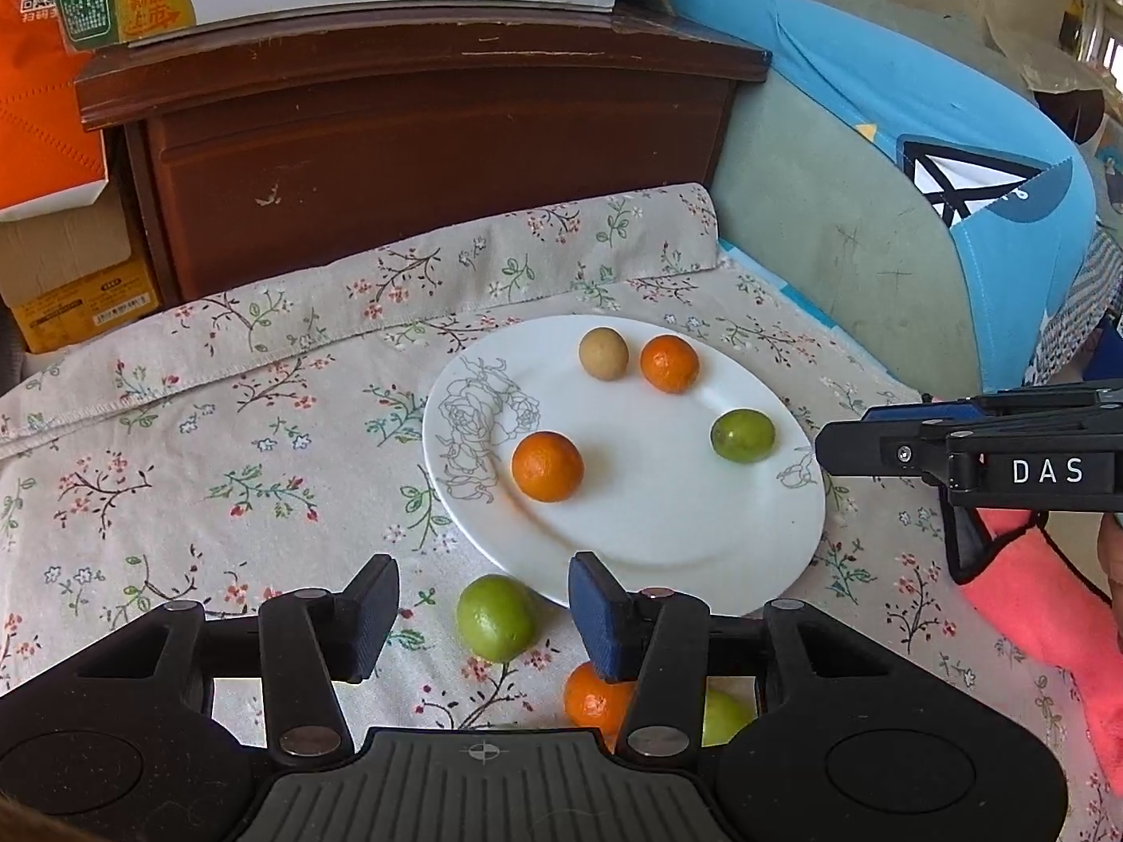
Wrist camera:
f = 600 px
For the floral cloth @ (230,450) versus the green fruit @ (496,612) in the camera frame, the vertical direction is up.
To be horizontally centred in the photo, the floral cloth @ (230,450) would need to move right.
In this picture, the green fruit @ (496,612) is positioned, with respect to the floral cloth @ (230,450), to the right.
The answer for where the small orange @ (545,462) is vertically in the image relative to the green fruit @ (496,612) is up.
The horizontal direction the small orange @ (545,462) must move in the image to reach the floral cloth @ (230,450) is left.
